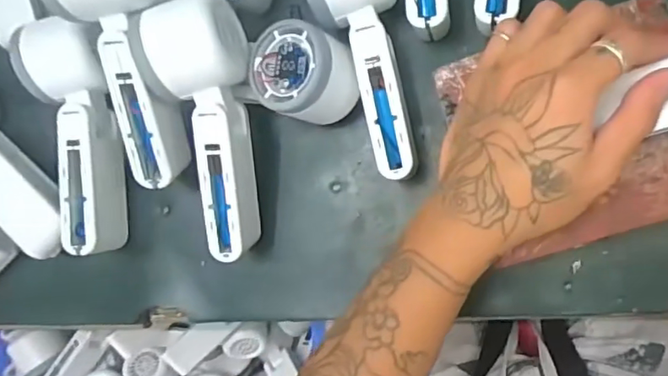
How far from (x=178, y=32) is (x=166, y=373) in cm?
52.8

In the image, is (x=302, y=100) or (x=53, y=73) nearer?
(x=302, y=100)

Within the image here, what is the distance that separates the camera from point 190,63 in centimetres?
35.9

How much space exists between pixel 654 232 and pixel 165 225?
0.346m

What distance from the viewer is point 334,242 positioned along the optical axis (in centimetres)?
38.7

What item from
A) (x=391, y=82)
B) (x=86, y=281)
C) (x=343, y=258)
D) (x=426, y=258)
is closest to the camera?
(x=426, y=258)

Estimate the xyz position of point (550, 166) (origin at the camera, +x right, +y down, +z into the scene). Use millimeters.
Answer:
(105, -10, 253)

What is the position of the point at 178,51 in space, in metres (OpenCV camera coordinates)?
(-0.094, -0.085, 0.354)

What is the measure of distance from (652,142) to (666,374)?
10.67 inches

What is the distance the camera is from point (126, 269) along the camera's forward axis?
0.424m

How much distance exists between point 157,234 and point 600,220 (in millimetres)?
314

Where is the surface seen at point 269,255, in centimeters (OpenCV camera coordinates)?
(-4.5, 4.9, 40.4)

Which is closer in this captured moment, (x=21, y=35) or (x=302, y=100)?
(x=302, y=100)

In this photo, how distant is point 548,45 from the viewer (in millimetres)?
267

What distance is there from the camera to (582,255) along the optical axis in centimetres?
34.2

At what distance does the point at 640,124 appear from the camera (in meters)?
0.259

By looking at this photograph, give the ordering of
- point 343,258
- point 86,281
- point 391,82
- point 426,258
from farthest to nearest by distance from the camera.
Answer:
point 86,281 > point 343,258 > point 391,82 > point 426,258

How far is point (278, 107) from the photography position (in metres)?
0.352

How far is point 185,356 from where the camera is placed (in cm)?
69.3

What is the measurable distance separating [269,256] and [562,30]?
0.816 ft

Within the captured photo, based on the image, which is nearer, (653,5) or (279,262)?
(653,5)

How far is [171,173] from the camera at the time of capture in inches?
15.00

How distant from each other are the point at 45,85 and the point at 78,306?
0.159 m
